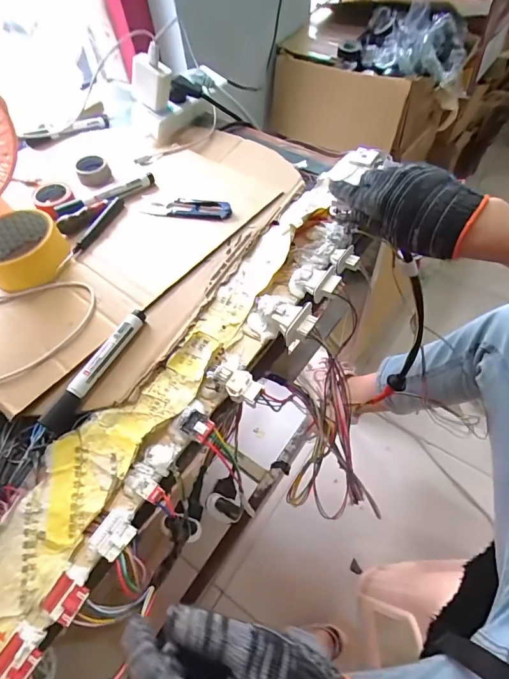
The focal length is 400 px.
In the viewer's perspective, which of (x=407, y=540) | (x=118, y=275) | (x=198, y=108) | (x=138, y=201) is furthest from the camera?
(x=407, y=540)

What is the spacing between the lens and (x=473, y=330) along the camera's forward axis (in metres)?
0.61

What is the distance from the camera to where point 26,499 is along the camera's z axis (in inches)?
12.52

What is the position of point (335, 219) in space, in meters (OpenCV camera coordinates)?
(0.091, -0.134, 0.452)

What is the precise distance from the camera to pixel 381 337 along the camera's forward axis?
1.16m

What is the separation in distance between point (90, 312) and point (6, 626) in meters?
0.27

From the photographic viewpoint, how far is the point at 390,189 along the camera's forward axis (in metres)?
0.38

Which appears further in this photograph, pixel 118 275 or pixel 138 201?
pixel 138 201

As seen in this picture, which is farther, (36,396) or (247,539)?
(247,539)

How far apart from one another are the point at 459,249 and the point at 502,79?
5.335 feet

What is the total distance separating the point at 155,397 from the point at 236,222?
228 millimetres

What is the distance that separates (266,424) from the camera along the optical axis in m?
1.16

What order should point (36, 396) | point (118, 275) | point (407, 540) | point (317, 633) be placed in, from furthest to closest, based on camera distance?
point (407, 540) > point (317, 633) > point (118, 275) > point (36, 396)

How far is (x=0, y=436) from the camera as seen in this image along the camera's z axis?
0.37 meters

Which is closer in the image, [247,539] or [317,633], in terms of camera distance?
[317,633]

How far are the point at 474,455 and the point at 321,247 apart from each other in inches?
36.19

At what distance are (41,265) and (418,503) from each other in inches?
38.98

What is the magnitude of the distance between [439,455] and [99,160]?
1061 millimetres

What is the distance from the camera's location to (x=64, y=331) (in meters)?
0.41

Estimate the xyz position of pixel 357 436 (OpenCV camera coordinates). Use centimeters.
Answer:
(28.6, 27.0, 111.7)

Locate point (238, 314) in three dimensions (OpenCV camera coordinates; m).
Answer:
(-0.016, -0.025, 0.405)

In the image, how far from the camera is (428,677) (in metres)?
0.43

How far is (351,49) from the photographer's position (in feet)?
3.37
